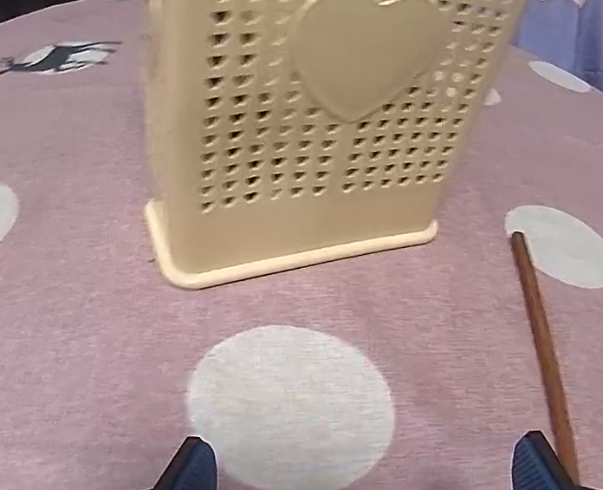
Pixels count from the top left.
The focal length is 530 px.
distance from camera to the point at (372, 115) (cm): 19
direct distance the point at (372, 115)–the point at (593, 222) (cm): 19
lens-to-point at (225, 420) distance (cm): 17
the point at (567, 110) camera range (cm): 43
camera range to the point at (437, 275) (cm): 24
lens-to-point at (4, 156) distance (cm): 27
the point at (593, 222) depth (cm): 29
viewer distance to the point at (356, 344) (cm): 20
